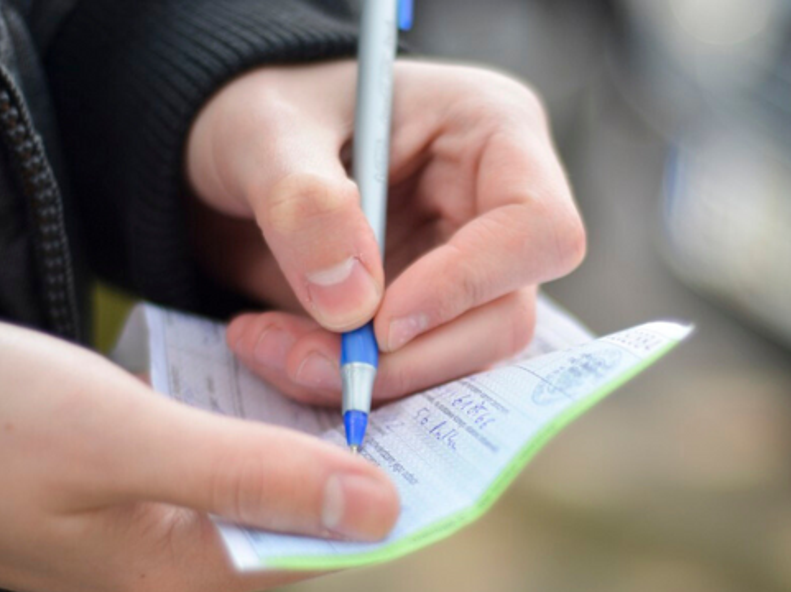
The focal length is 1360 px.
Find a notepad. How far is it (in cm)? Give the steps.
Pixel: (410, 431)
Endpoints: (114, 357), (686, 333)
Apparent size = √((686 - 114)² + (357 - 333)²) = 573 px
True size ≈ 12.5 cm
Distance from the camera = focal length · true size / apparent size = 1360 · 12.5 / 573 = 29.7 cm
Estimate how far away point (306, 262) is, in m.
0.331
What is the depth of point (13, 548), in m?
0.288
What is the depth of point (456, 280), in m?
0.339
